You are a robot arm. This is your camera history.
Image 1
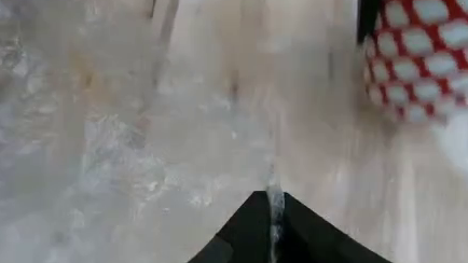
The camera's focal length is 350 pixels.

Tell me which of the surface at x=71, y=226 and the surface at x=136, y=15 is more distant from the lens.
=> the surface at x=136, y=15
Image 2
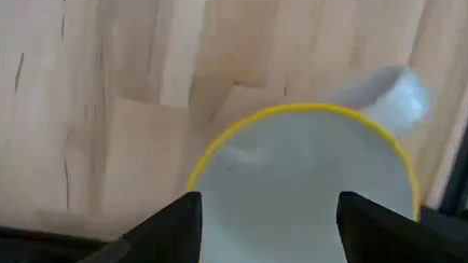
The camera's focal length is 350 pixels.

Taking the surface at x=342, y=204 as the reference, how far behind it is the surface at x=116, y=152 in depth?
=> around 108 millimeters
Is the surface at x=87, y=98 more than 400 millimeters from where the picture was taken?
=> no
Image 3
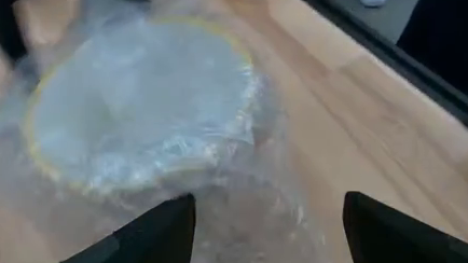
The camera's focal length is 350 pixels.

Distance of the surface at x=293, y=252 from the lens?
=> around 182 millimeters
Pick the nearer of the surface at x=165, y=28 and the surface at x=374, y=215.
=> the surface at x=374, y=215
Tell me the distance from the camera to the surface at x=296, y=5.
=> around 319 millimeters
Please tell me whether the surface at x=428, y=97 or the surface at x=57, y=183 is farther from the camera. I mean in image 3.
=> the surface at x=428, y=97
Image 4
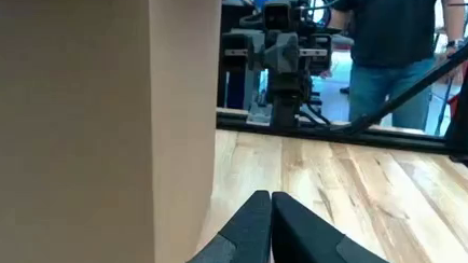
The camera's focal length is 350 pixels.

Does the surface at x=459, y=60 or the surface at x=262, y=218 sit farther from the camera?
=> the surface at x=459, y=60
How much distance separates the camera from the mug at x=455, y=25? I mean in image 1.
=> around 170 millimeters
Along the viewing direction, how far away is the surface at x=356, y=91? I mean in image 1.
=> around 242 millimeters
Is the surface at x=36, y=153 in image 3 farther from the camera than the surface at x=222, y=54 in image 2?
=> no
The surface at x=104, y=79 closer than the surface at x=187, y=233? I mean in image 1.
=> no
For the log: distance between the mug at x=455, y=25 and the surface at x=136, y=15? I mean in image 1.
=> around 195 millimeters
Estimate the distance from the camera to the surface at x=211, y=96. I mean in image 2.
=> around 208 millimeters
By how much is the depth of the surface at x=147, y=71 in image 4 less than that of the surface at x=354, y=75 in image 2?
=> 48 millimeters
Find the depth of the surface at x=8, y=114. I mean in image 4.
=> around 170 millimeters
